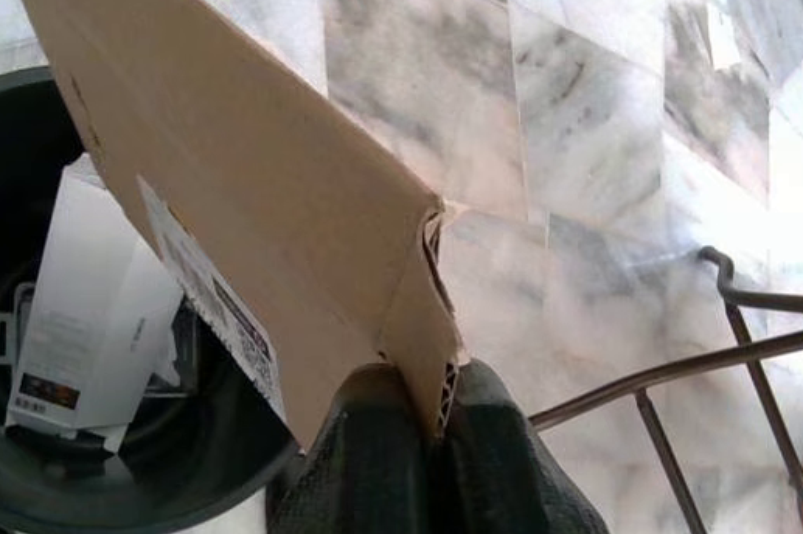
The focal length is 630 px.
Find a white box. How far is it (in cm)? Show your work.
Location: (83, 328)
Opposite edges: (36, 288), (171, 321)
Size in the image = sqrt((171 - 36)^2 + (321 - 288)^2) = 139 px
Actual size ≈ 10.3 cm
Depth = focal length * actual size / size in the image = 630 * 10.3 / 139 = 46.7 cm
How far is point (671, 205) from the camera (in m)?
1.055
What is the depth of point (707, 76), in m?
1.138
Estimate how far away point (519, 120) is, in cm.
92.0
